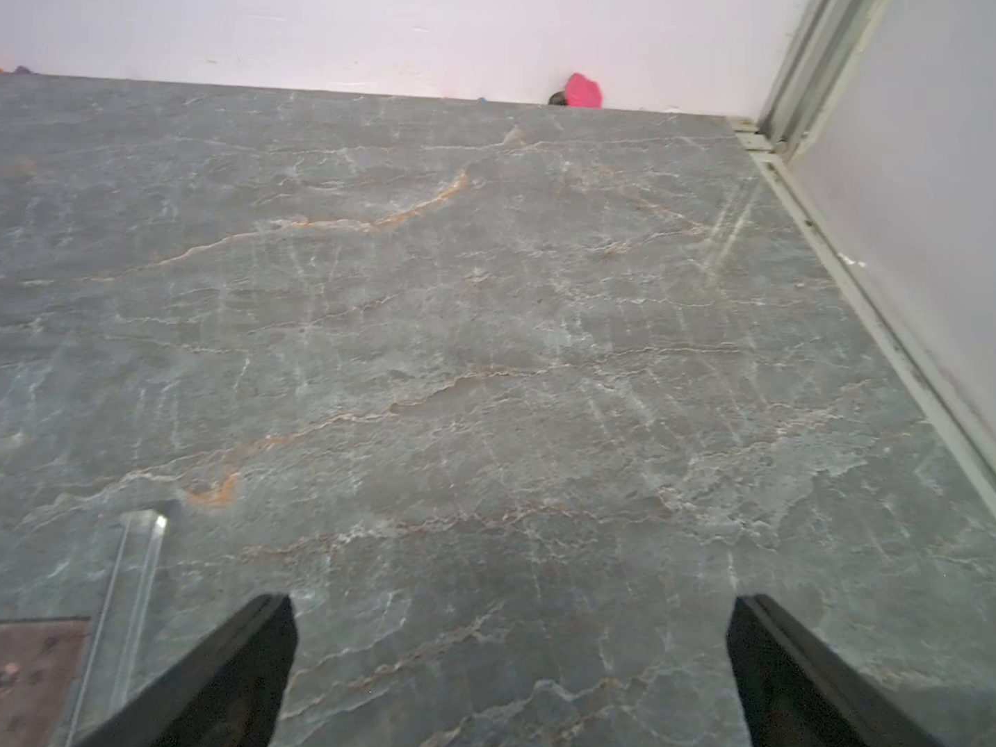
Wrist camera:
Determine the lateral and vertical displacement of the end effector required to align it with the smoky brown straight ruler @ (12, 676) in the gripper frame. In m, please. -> It's 0.147 m to the left and 0.052 m down.
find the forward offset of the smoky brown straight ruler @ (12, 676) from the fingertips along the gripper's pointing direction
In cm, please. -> 2.1 cm from the fingertips.
